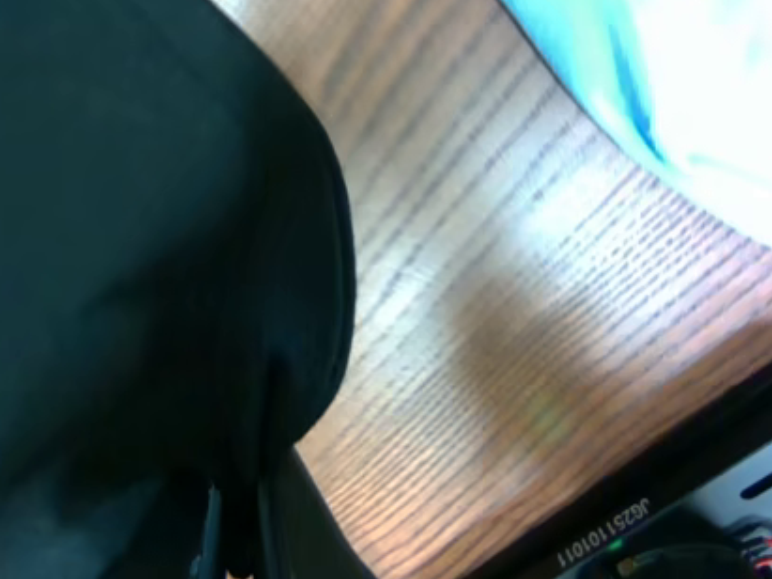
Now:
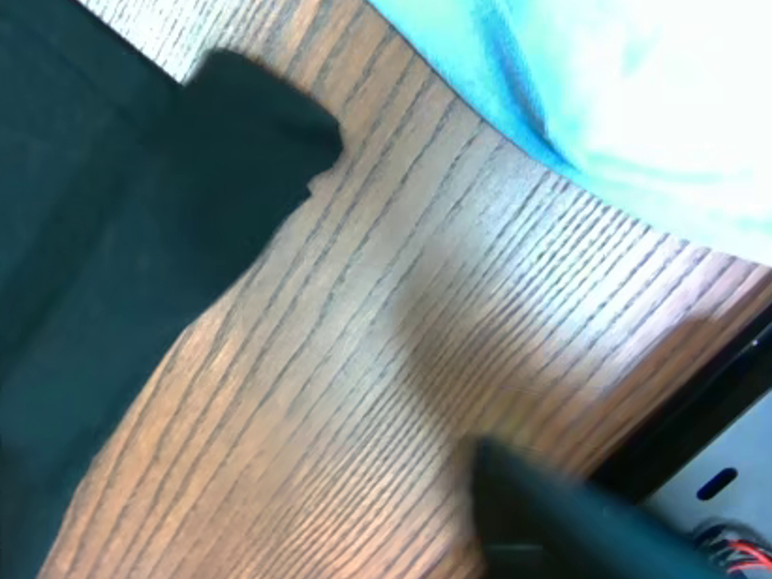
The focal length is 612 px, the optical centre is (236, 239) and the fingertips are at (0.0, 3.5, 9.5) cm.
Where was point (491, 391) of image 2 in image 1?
[543, 378]
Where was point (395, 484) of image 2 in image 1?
[435, 458]
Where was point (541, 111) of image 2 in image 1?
[648, 108]
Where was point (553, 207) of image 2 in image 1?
[637, 204]
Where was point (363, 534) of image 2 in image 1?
[397, 502]
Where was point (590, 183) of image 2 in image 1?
[682, 183]
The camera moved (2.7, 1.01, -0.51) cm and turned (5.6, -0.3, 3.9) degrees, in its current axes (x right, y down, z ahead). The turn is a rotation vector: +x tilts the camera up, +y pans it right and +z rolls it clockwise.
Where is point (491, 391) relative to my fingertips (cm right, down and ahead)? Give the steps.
Match in image 1: (543, 378)
Lens distortion: small
Without the rotation = (543, 378) rotated by (-5.6, 0.3, -3.9) degrees = (566, 421)
Disparity in x = 566 - 491 = 75 px
Pixels from centre = 566 - 236 = 330 px
Depth = (focal length * move right - pixels from centre * move ahead) / disparity = (612 * 2.7 - 330 * (-0.51)) / 75 = (1652.4 - (-168.3)) / 75 = 1820.7 / 75 = 24.3 cm
Right of the camera = (x - centre x) * depth / focal length = (491 - 236) * 24.3 / 612 = 10.1 cm
Down from the camera = (y - centre y) * depth / focal length = (391 - 239) * 24.3 / 612 = 6.0 cm
From the fingertips = (right, down, depth) - fingertips = (10.1, 6.0, 24.3) - (0.0, 3.5, 9.5) = (10.1, 2.5, 14.8) cm
Between the fingers? no
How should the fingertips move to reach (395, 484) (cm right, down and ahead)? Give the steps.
Match in image 1: (435, 458)
Lens distortion: small
Without the rotation = (435, 458) rotated by (-5.6, 0.3, -3.9) degrees = (464, 514)
Disparity in x = 464 - 395 = 69 px
Pixels from centre = 464 - 236 = 228 px
Depth = (focal length * move right - pixels from centre * move ahead) / disparity = (612 * 2.7 - 228 * (-0.51)) / 69 = (1652.4 - (-116.28)) / 69 = 1768.68 / 69 = 25.6 cm
Right of the camera = (x - centre x) * depth / focal length = (395 - 236) * 25.6 / 612 = 6.7 cm
Down from the camera = (y - centre y) * depth / focal length = (484 - 239) * 25.6 / 612 = 10.2 cm
From the fingertips = (right, down, depth) - fingertips = (6.7, 10.2, 25.6) - (0.0, 3.5, 9.5) = (6.7, 6.7, 16.1) cm
Between the fingers? no
